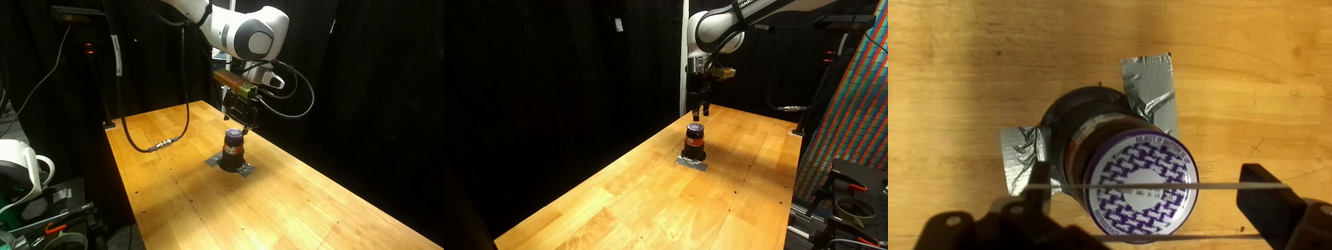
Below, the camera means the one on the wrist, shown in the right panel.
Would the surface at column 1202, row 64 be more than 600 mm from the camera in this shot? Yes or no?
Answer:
No.
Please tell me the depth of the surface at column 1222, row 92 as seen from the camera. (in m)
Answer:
About 0.346 m.
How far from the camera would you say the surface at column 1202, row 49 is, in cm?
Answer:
About 33.5 cm.
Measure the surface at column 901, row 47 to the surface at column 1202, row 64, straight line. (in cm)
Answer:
About 26.1 cm.
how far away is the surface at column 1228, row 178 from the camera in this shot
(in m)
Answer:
About 0.359 m.
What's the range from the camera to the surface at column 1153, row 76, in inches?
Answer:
About 12.8 in.
